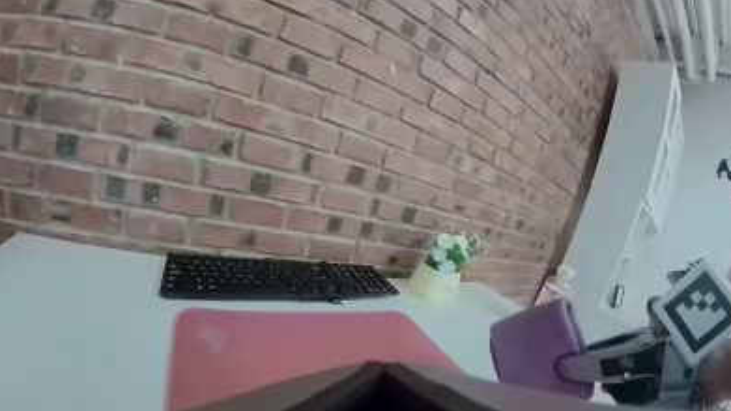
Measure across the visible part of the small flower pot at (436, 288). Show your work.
Real size ≈ 11.3 cm
Opposite edges: (409, 279), (455, 291)
Size in the image = √((455 - 409)² + (291 - 279)²) = 48 px
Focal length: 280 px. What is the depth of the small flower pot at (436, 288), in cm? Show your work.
Distance from the camera = focal length × real size / size in the image = 280 × 11.3 / 48 = 65.9 cm
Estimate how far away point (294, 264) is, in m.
0.558
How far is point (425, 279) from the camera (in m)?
0.655
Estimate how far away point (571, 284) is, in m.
1.178
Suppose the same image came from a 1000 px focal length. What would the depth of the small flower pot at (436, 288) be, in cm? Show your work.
Distance from the camera = focal length × real size / size in the image = 1000 × 11.3 / 48 = 235.4 cm
